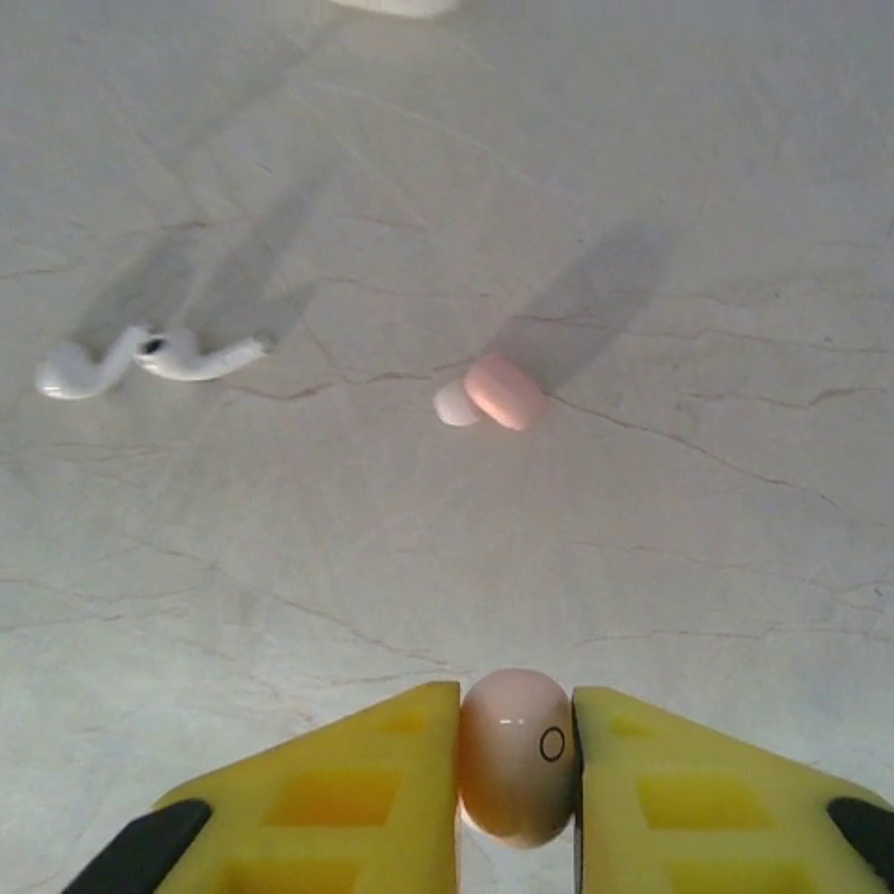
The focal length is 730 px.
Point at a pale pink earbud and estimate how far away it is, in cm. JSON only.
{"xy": [516, 736], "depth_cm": 8.6}
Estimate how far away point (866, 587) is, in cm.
19.6
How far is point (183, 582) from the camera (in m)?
0.21
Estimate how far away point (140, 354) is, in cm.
18.7
